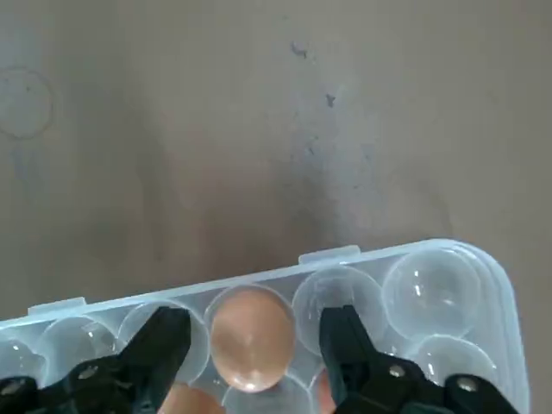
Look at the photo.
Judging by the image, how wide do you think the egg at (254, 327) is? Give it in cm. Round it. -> 4 cm
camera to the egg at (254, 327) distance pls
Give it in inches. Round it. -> 6 in
